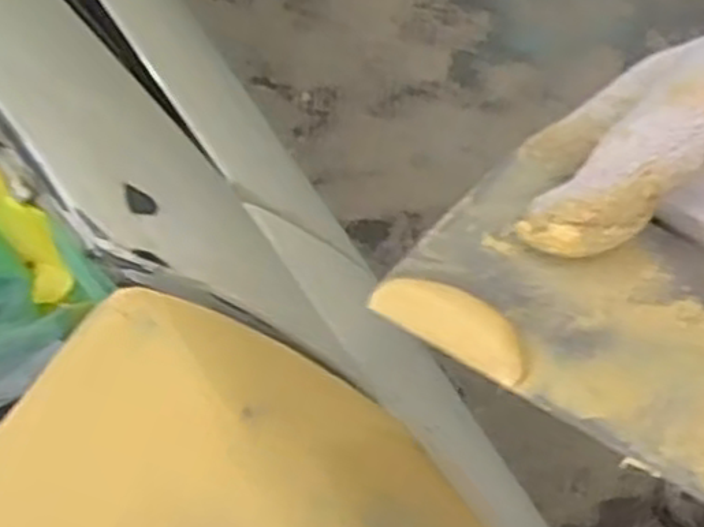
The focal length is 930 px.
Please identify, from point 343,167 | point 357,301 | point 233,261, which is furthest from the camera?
point 343,167

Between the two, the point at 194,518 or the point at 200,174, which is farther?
the point at 200,174

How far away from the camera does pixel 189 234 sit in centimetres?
33.8

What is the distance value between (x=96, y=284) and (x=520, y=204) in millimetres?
145

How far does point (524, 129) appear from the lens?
4.520 ft

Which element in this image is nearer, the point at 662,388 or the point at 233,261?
the point at 662,388

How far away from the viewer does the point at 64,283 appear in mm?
322

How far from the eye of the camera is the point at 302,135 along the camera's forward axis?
1.372 meters

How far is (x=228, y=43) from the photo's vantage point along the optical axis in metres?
1.416

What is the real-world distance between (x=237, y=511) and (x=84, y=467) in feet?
0.154

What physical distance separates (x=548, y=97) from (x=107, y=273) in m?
1.176

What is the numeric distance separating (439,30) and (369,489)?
1.211 m

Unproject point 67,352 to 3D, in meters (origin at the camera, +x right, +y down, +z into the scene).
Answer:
(-0.088, 0.028, 0.290)

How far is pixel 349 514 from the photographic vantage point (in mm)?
290

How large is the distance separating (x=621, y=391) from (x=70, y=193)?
0.187 metres

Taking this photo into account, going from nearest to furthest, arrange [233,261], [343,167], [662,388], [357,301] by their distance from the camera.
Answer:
1. [662,388]
2. [233,261]
3. [357,301]
4. [343,167]

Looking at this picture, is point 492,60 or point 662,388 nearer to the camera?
point 662,388

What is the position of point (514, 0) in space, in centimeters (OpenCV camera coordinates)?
(25.3, -40.8, 144.2)

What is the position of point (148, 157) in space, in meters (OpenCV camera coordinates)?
(-0.075, -0.039, 0.348)

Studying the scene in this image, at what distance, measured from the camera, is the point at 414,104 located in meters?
1.390

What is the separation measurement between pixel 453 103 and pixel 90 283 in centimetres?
112.5

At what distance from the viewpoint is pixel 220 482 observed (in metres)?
0.278

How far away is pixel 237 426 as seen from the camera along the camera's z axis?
0.289m
